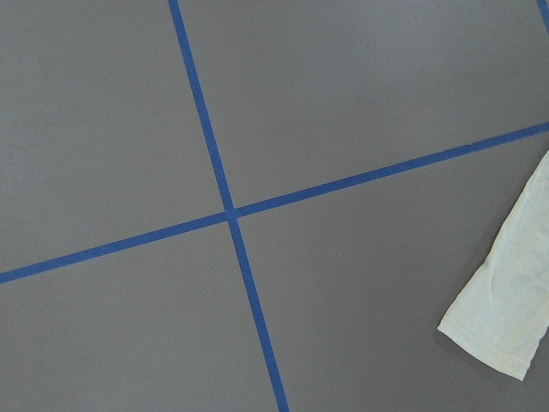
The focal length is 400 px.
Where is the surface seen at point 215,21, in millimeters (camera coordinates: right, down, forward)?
(-64, -201, 429)

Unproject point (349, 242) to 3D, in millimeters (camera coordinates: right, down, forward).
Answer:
(77, 35, 411)

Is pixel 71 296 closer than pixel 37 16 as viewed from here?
Yes

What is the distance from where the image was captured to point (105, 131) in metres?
0.412

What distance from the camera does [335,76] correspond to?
428 mm

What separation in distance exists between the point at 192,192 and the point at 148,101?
10.7cm

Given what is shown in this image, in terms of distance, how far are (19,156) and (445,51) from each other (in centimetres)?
46.5

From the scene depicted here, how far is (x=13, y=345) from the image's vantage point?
38.7 centimetres

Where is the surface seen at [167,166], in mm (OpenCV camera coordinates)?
(-110, -44, 411)

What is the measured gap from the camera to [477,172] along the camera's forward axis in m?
0.425

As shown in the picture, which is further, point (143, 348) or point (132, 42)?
point (132, 42)

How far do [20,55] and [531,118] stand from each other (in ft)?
1.807

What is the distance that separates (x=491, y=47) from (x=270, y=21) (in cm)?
24.5

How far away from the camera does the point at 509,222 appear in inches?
16.28

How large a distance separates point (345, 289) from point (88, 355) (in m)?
0.261

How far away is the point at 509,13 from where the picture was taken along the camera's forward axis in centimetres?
44.5

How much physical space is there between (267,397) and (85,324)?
0.193 meters

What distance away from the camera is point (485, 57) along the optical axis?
0.438 m

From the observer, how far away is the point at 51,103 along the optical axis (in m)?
0.412

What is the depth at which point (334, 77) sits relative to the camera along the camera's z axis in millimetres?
428

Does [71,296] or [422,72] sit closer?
[71,296]
